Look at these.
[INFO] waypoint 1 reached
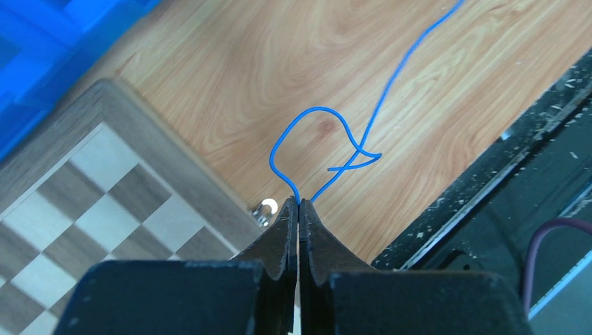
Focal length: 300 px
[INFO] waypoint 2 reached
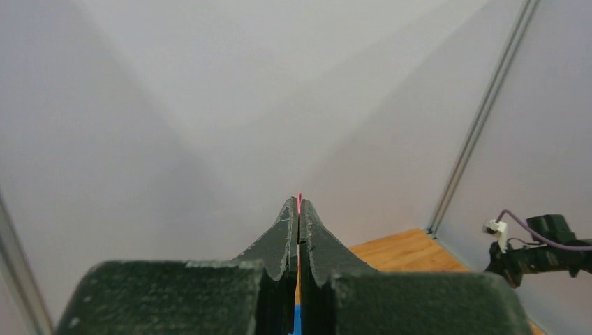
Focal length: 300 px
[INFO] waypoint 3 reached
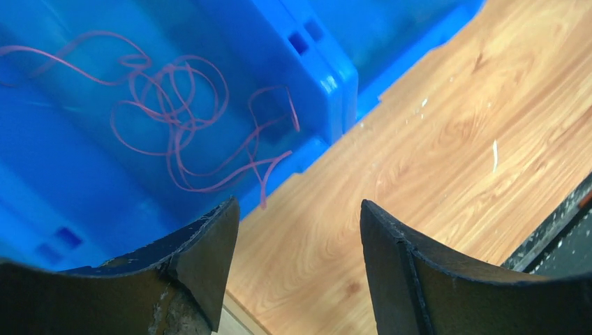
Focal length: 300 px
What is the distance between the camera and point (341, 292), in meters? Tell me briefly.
The camera sees point (341, 292) at a depth of 0.299 meters.
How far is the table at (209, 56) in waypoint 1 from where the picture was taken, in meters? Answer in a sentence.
The estimated depth of the table at (209, 56) in waypoint 1 from the camera is 0.222 meters.
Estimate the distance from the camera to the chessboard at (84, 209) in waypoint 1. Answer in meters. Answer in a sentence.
The depth at the chessboard at (84, 209) in waypoint 1 is 0.201 meters.
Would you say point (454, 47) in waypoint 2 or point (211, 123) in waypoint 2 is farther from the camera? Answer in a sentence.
Of point (454, 47) in waypoint 2 and point (211, 123) in waypoint 2, the more distant from the viewpoint is point (454, 47) in waypoint 2.
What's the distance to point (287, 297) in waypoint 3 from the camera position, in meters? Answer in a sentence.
Measured from the camera, point (287, 297) in waypoint 3 is 0.286 meters away.
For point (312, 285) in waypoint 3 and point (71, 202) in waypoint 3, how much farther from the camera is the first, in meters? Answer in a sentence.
Compared with point (71, 202) in waypoint 3, point (312, 285) in waypoint 3 is farther from the lens by 0.142 meters.
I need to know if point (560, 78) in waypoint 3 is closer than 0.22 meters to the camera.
No
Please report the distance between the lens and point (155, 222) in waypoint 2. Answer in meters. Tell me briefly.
The depth of point (155, 222) in waypoint 2 is 0.640 meters.
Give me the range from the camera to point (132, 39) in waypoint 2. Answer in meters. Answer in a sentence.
The z-distance from the camera to point (132, 39) in waypoint 2 is 0.470 meters.
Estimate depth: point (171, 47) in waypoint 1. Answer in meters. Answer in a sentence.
Looking through the camera, point (171, 47) in waypoint 1 is about 0.218 meters away.
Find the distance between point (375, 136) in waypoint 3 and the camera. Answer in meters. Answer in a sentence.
The estimated depth of point (375, 136) in waypoint 3 from the camera is 0.288 meters.
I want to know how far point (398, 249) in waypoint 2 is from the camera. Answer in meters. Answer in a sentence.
Relative to the camera, point (398, 249) in waypoint 2 sits at a depth of 1.030 meters.
